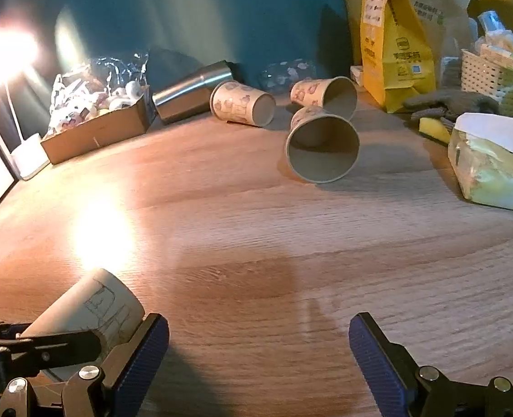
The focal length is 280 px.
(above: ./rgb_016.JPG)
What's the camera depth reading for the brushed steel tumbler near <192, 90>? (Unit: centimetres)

47.4 cm

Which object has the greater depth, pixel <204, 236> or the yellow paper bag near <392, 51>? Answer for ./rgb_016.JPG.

The yellow paper bag near <392, 51>

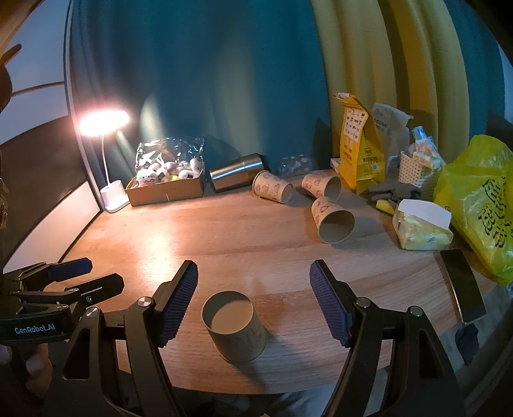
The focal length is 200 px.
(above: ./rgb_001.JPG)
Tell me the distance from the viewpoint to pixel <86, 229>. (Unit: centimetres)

47.3 cm

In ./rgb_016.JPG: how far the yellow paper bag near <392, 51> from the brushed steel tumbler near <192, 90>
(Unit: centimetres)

34.4 cm

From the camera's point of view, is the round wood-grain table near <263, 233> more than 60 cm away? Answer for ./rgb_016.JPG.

No

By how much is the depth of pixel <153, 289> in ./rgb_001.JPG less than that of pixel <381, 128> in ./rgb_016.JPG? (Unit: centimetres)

6.0 cm

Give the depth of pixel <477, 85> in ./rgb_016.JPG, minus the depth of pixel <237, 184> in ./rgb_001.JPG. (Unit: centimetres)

-28.7 cm

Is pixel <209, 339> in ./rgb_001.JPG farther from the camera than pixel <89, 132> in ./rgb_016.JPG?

No

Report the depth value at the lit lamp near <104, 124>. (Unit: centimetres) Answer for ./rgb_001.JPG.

43.1 cm

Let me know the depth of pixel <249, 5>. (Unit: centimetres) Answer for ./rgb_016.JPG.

44.5 cm

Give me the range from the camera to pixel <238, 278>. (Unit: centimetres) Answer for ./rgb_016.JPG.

21.1 cm

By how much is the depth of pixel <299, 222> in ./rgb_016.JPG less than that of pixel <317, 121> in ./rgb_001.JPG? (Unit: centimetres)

34.0 cm

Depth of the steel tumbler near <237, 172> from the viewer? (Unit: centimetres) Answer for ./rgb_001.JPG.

55.5 cm

